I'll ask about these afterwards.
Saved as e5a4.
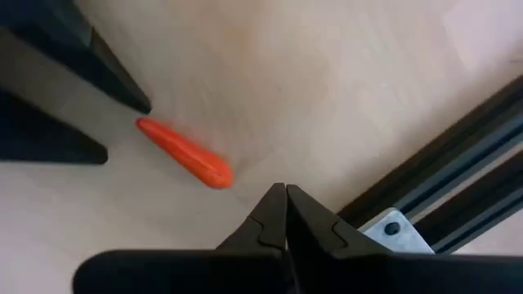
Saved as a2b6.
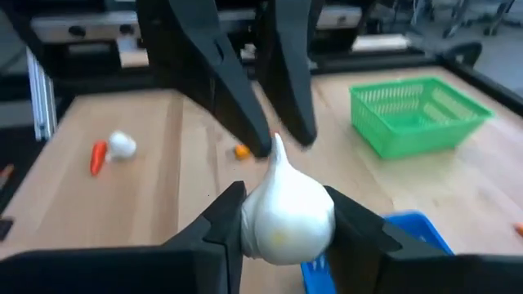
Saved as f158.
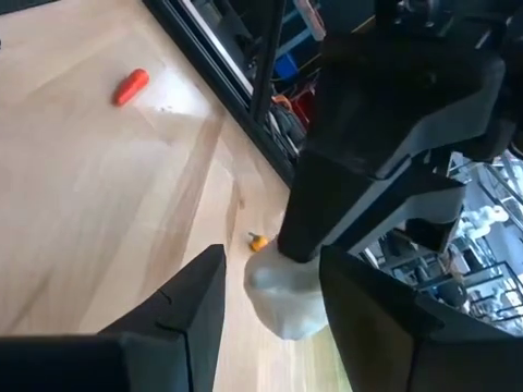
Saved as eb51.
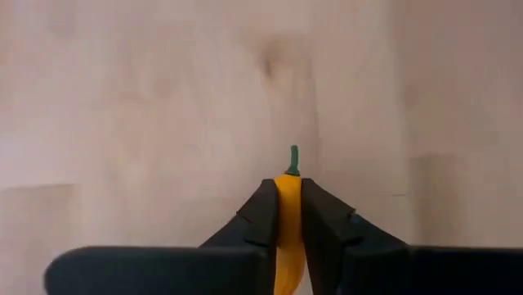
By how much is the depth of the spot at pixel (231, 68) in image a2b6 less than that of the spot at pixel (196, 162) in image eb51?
3.6 cm.
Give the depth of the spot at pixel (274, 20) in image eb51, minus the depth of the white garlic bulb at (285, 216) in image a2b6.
7.1 cm.
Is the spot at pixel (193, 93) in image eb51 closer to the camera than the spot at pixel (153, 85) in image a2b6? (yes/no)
Yes.
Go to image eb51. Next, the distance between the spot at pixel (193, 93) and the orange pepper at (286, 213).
8.8 cm.
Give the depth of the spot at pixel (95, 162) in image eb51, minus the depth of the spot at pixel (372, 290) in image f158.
6.6 cm.
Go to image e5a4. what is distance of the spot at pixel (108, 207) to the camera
14.7 cm.
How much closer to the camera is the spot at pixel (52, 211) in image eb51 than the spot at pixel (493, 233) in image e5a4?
5.2 cm.
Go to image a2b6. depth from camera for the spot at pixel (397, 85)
40.0 cm.
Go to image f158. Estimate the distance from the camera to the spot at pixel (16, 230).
15.2 cm.
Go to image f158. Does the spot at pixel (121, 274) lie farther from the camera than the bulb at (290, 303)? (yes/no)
Yes.
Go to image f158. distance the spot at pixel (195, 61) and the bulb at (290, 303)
38.5 cm.
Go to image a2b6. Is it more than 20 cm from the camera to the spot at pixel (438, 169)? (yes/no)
Yes.
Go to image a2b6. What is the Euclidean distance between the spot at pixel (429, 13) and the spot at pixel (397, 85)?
380.6 cm.
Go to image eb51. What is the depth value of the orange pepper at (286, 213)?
9.4 cm.
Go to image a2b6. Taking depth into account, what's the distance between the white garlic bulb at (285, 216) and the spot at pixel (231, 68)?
6.2 cm.
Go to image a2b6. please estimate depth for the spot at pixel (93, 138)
37.3 cm.
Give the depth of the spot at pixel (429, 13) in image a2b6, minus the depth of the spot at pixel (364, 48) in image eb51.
314.4 cm.
